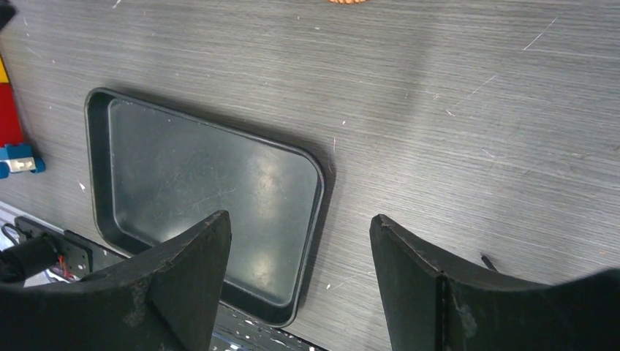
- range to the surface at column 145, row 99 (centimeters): 40.0
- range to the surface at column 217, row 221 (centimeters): 12.7
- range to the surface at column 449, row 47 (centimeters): 26.0
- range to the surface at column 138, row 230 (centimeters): 48.2
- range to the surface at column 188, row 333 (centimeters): 9.6
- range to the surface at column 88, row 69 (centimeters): 42.4
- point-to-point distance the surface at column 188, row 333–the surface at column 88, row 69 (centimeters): 46.3
